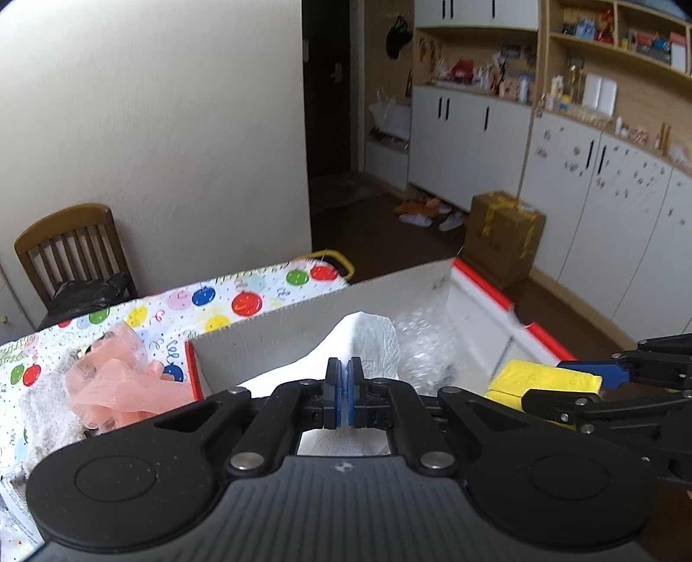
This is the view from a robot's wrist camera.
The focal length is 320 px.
1. Tell me: the box at [276, 328] or the dotted tablecloth at [225, 298], which is nearer the camera? Answer in JSON.
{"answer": "box"}
2. So how far away from us is the spot at pixel [408, 418] in this picture (cm)? Answer in JSON.
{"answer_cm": 7.7}
3. The spot at pixel [441, 187] or the spot at pixel [473, 104]: which one is nearer the camera? Answer in JSON.
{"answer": "spot at pixel [473, 104]"}
